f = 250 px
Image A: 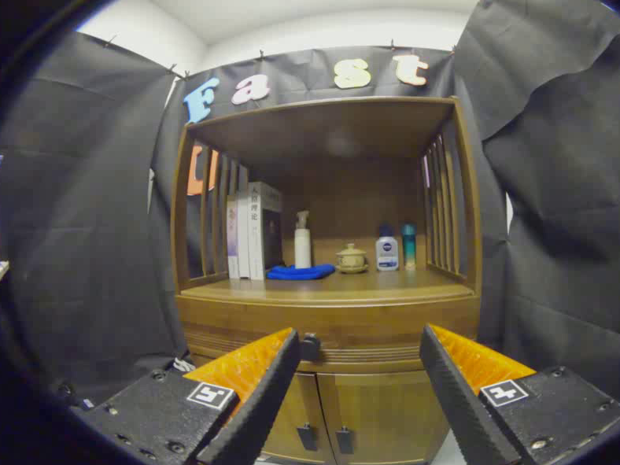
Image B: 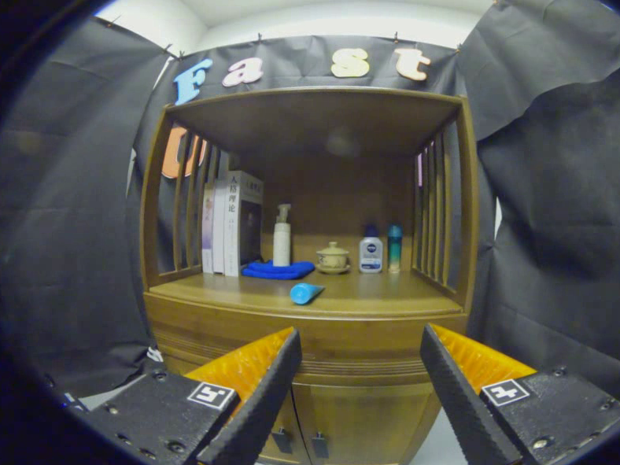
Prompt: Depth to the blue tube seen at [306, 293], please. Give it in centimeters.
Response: The photo places the blue tube seen at [306, 293] at a depth of 37.0 cm.

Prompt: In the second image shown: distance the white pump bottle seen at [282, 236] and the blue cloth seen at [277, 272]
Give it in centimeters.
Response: Measured point to point, the white pump bottle seen at [282, 236] and the blue cloth seen at [277, 272] are 13.1 cm apart.

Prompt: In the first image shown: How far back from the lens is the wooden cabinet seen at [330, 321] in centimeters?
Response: From where the picture was taken, the wooden cabinet seen at [330, 321] is about 37.0 cm away.

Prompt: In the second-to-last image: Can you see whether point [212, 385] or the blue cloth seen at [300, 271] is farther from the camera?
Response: Measured from the camera, the farther of point [212, 385] and the blue cloth seen at [300, 271] is the blue cloth seen at [300, 271].

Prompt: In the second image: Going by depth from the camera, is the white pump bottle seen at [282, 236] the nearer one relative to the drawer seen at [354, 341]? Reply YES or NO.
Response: NO

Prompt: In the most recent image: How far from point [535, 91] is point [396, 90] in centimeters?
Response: Point [396, 90] and point [535, 91] sit about 60.7 cm from each other.

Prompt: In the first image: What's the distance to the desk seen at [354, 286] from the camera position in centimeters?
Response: The camera is separated from the desk seen at [354, 286] by 48.9 cm.

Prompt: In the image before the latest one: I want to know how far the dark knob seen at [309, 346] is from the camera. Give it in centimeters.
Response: Measured from the camera, the dark knob seen at [309, 346] is 33.7 cm away.

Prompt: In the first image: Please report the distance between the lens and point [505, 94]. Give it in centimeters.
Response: The scene depth at point [505, 94] is 58.3 cm.

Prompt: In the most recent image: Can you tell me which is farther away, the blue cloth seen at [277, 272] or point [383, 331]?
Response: Of the blue cloth seen at [277, 272] and point [383, 331], the camera is farther from the blue cloth seen at [277, 272].

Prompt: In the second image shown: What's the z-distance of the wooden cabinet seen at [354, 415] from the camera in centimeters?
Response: The z-distance from the camera to the wooden cabinet seen at [354, 415] is 32.2 cm.

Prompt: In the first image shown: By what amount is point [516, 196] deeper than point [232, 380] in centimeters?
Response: Point [516, 196] sits deeper in the scene than point [232, 380], by 60.5 cm.

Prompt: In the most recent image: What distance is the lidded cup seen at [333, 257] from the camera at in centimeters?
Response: Relative to the camera, the lidded cup seen at [333, 257] sits at a depth of 60.9 cm.

